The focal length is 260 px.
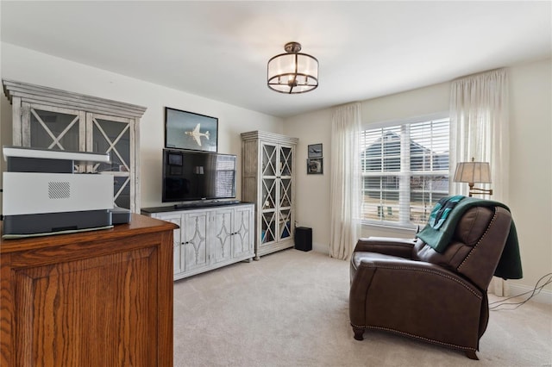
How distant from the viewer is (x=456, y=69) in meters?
2.82

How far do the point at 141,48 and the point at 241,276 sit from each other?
107 inches

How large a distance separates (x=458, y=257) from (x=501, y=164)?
164 cm

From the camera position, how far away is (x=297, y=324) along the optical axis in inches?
85.7

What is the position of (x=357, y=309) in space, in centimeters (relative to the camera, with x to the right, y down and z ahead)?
(63, 97, 198)

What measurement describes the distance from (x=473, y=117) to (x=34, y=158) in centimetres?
377

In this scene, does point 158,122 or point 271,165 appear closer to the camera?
point 158,122

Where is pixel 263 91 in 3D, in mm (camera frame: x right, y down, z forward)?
(-172, -1267, 3539)

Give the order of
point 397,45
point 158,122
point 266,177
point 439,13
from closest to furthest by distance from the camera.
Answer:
point 439,13
point 397,45
point 158,122
point 266,177

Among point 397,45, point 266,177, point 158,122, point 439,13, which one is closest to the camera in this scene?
point 439,13

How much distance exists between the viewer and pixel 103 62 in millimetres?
2689

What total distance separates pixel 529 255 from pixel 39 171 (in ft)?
13.0

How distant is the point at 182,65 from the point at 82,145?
126 cm

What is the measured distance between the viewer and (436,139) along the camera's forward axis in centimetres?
338

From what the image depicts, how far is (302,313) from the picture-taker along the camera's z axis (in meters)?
2.36

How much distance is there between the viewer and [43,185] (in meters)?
0.79

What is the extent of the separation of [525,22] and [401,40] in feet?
2.89

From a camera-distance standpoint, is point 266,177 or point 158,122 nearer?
point 158,122

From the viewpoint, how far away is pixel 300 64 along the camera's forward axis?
205 cm

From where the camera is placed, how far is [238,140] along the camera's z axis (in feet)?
14.0

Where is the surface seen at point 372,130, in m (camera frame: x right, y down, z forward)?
(1.48, -0.82, 3.96)

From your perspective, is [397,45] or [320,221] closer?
[397,45]

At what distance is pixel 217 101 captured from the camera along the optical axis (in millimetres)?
3965
